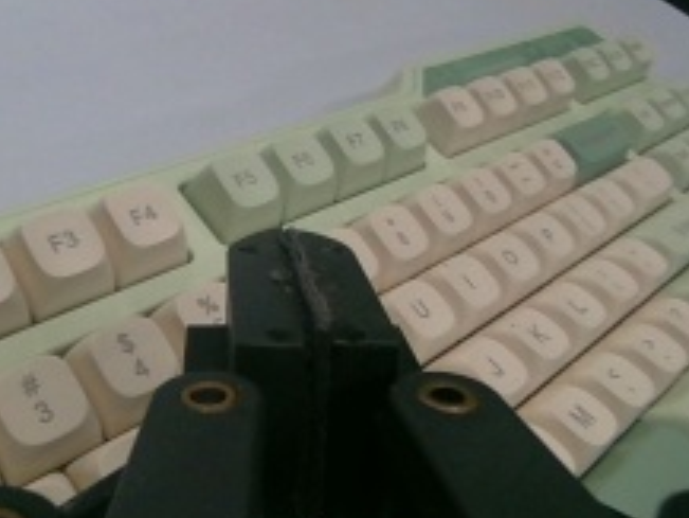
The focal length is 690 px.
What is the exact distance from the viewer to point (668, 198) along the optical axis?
249mm

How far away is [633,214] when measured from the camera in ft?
0.75

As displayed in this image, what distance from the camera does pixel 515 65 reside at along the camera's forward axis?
267 mm

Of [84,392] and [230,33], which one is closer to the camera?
[84,392]

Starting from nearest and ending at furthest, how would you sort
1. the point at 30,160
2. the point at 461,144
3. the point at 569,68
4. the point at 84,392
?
1. the point at 84,392
2. the point at 30,160
3. the point at 461,144
4. the point at 569,68

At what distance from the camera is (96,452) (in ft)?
0.35

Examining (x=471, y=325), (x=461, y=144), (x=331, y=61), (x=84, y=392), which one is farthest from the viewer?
(x=331, y=61)

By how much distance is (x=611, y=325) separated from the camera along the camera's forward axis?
7.54 inches

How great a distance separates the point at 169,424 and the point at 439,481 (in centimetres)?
2.6

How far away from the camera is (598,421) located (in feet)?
0.53

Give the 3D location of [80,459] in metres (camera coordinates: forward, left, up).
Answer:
(0.106, 0.043, -0.033)

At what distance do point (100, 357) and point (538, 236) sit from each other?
0.414 feet

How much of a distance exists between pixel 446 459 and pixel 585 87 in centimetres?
22.9

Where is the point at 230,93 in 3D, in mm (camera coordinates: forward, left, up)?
(249, 42, 60)

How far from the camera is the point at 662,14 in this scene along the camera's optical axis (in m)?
0.47

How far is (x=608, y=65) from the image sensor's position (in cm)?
28.0

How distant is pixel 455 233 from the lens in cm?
18.1

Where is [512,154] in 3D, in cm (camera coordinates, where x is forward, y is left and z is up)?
(21.4, -4.7, 3.0)

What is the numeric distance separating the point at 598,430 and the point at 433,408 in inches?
3.88

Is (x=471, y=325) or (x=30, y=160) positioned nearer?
(x=471, y=325)

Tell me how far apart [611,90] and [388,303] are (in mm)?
167

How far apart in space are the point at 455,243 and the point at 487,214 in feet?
0.05

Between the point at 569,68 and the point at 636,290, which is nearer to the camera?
the point at 636,290
